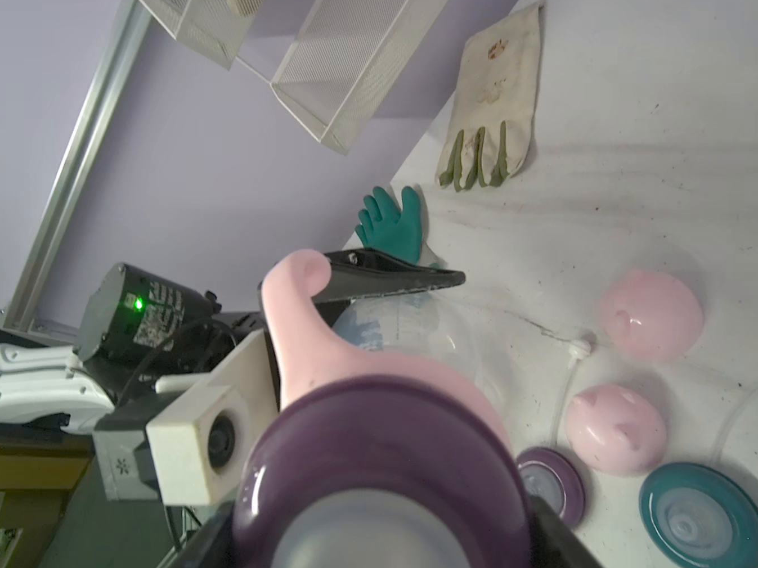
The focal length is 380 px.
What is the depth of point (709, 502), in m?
0.251
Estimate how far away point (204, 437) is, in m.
0.130
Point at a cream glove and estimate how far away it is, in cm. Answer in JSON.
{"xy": [487, 142], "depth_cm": 50.4}
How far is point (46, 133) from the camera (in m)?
0.488
